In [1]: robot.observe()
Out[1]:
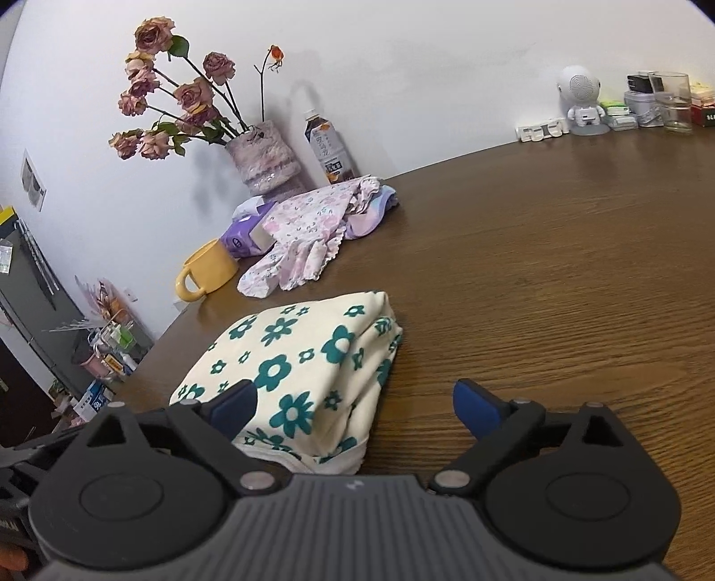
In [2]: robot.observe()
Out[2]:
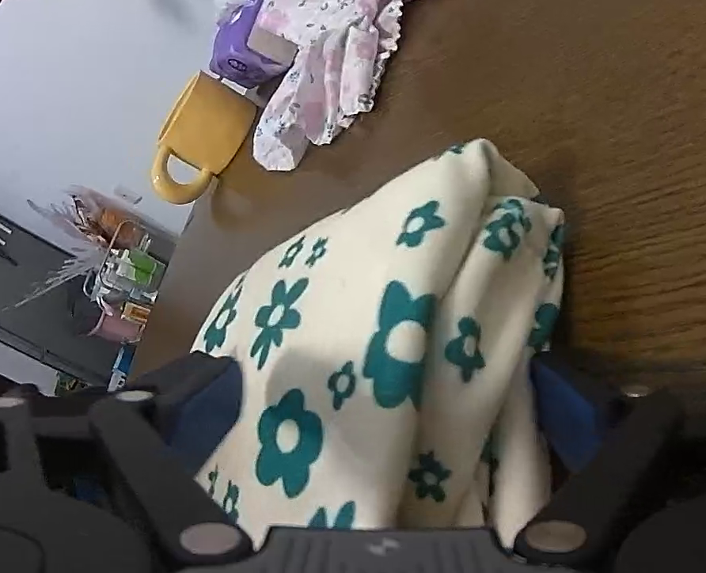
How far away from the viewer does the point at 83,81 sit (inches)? 48 in
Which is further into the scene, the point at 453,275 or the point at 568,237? the point at 568,237
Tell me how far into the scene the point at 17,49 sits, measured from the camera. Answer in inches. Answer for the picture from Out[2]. 45 in
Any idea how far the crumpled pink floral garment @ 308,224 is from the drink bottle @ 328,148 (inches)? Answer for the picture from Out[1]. 9 in
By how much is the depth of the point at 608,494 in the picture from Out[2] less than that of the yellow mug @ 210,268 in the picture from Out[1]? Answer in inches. 21 in
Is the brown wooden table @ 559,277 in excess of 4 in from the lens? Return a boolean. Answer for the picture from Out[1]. true
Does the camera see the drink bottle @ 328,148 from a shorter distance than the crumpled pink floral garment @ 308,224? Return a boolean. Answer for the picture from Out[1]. false
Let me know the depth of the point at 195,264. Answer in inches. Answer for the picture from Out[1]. 24 in
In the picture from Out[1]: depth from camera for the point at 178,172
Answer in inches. 36 in
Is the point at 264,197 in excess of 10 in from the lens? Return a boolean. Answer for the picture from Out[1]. true
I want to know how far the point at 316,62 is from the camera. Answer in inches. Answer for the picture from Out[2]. 16 in
